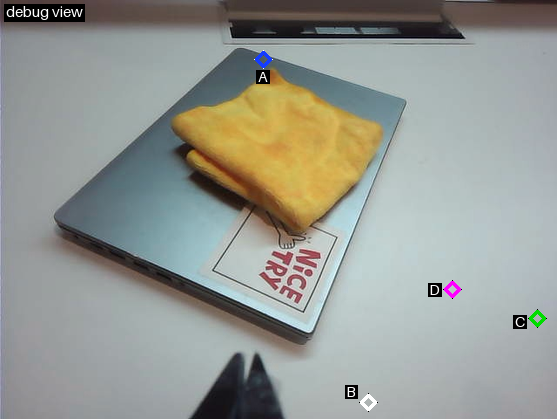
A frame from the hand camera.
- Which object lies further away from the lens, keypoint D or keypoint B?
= keypoint D
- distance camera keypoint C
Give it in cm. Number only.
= 32.3
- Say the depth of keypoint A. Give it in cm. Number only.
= 51.4
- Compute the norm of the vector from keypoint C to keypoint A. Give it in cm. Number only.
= 41.5
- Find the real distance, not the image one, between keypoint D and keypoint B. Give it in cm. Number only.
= 12.4
